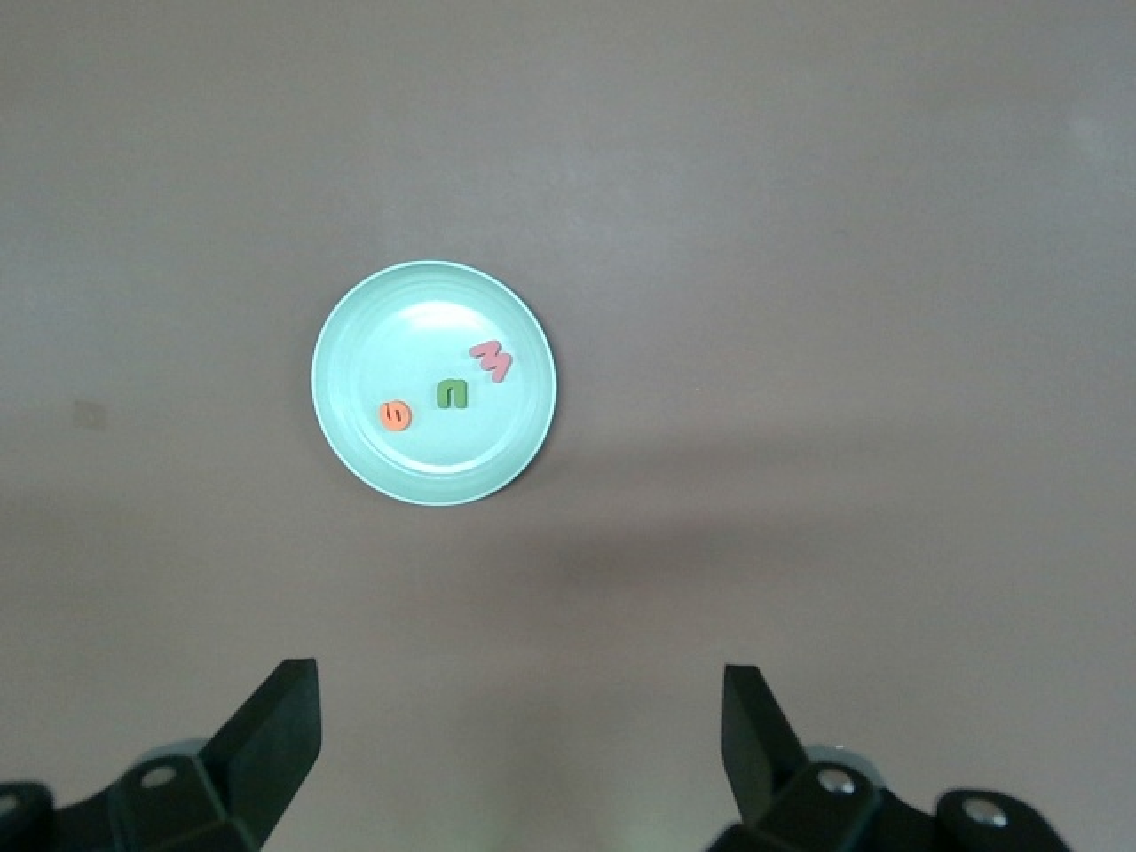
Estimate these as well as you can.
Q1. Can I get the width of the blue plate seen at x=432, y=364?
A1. 19.7 cm

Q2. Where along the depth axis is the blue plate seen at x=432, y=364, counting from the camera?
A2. 57.1 cm

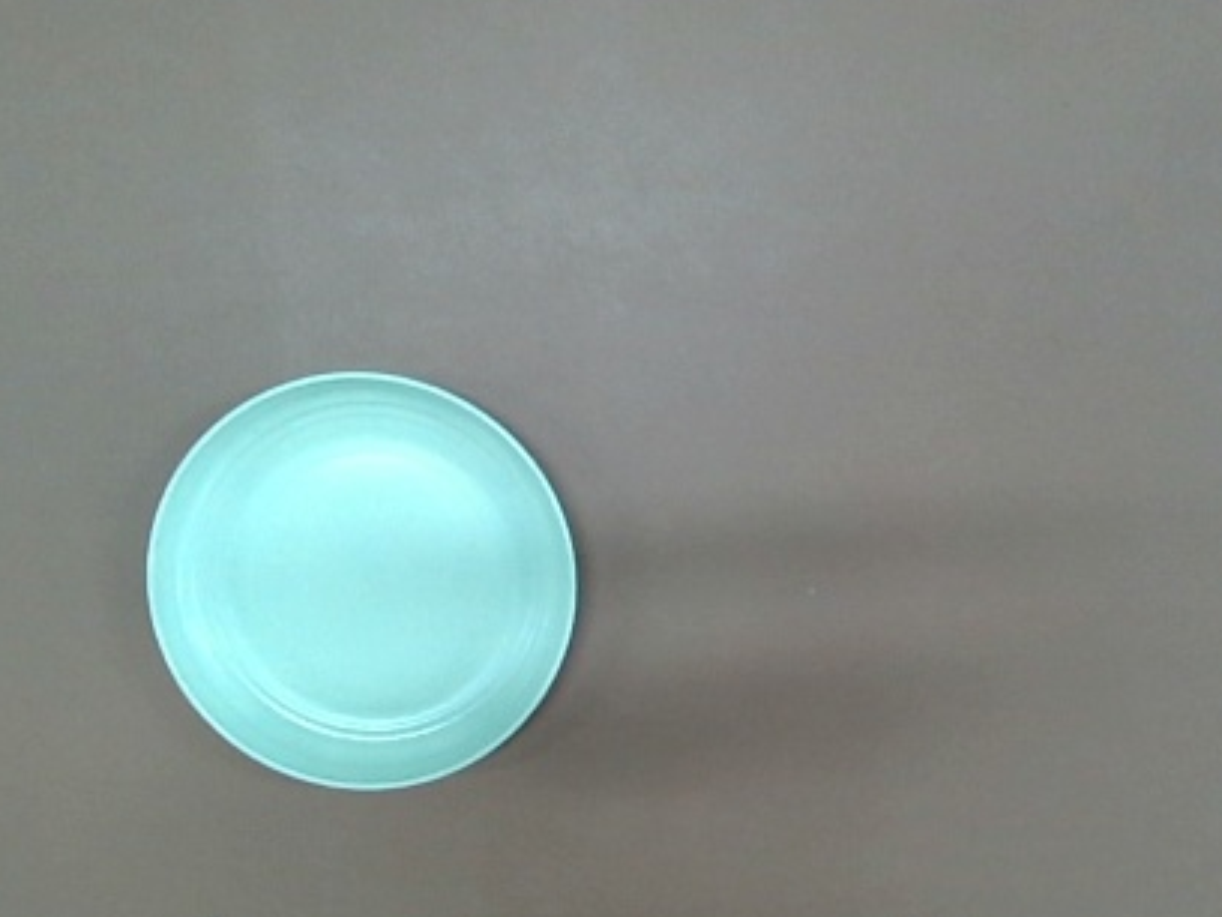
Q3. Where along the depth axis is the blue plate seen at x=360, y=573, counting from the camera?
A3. 56.0 cm

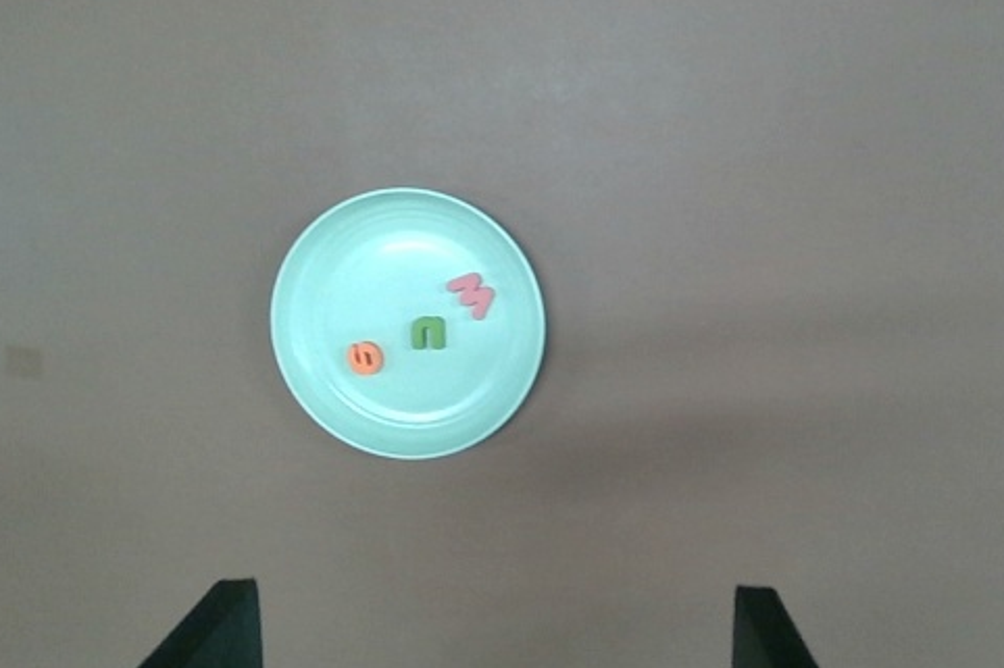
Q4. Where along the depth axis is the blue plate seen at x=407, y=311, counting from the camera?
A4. 60.1 cm

